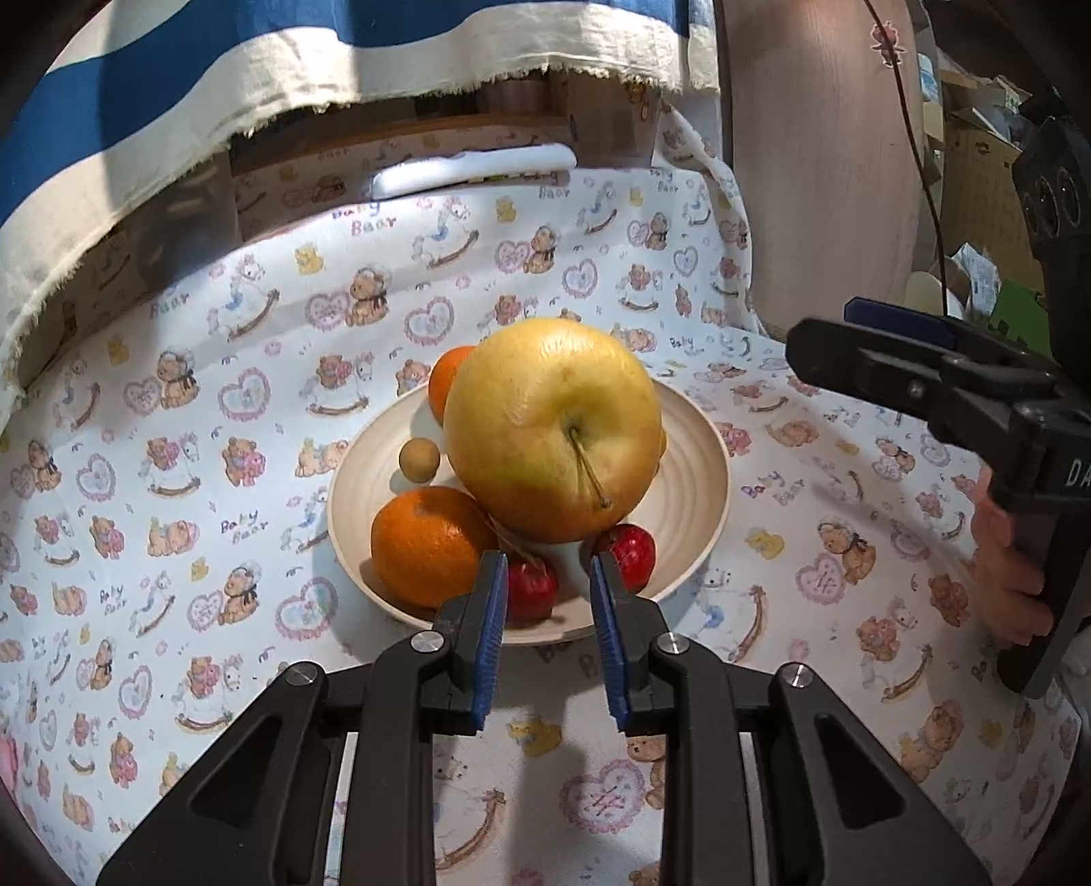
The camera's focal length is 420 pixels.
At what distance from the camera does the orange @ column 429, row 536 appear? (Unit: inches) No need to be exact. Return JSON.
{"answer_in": 6}
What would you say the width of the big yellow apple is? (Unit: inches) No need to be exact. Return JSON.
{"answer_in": 3}
